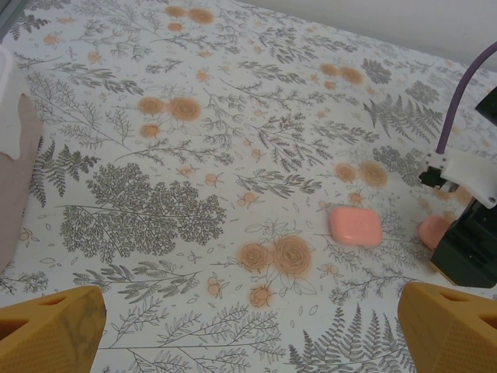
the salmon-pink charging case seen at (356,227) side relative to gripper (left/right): right
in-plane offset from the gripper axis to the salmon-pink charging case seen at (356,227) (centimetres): 11.8 right, 11.3 down
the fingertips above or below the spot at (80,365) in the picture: above
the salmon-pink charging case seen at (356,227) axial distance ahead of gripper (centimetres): 21.7
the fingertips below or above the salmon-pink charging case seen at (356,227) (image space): below
